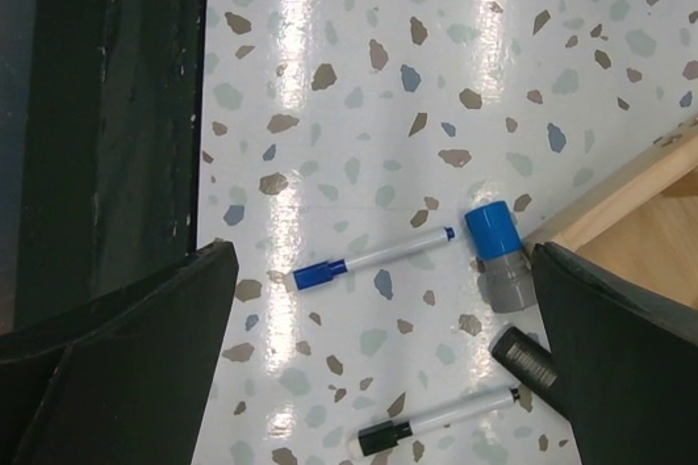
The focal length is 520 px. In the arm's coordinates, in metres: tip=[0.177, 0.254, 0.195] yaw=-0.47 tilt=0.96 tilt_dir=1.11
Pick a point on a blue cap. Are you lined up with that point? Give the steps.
Blue cap: pixel (490, 225)
Where the gripper would land, going straight down: (389, 244)
Gap right in the picture ≈ 0.061 m
Gap up in the picture ≈ 0.012 m
Picture right, in the arm's axes = (cos(yaw), sin(yaw)) = (cos(-0.47), sin(-0.47)) = (0.892, -0.453)
Picture up, in the arm's axes = (-sin(yaw), cos(yaw)) = (0.453, 0.892)
Move = gap right × picture right + gap up × picture up = 0.061 × (0.892, -0.453) + 0.012 × (0.453, 0.892) = (0.060, -0.017) m
Goal = tip + move = (0.177, 0.254) + (0.060, -0.017) = (0.237, 0.237) m
Distance to move = √(0.060² + (-0.017)²) = 0.062 m
Lined up (within 0.02 m)? 0.062 ≥ 0.02, so no
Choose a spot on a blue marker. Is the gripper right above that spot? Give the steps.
Blue marker: pixel (313, 276)
Where the gripper would land, going straight down: (389, 244)
Gap right in the picture ≈ -0.047 m
Gap up in the picture ≈ -0.020 m
Picture right, in the arm's axes = (cos(yaw), sin(yaw)) = (cos(-0.47), sin(-0.47)) = (0.892, -0.453)
Picture up, in the arm's axes = (-sin(yaw), cos(yaw)) = (0.453, 0.892)
Move = gap right × picture right + gap up × picture up = -0.047 × (0.892, -0.453) + (-0.020) × (0.453, 0.892) = (-0.051, 0.003) m
Goal = tip + move = (0.177, 0.254) + (-0.051, 0.003) = (0.126, 0.257) m
Distance to move = √((-0.051)² + 0.003²) = 0.051 m
Lined up (within 0.02 m)? 0.051 ≥ 0.02, so no
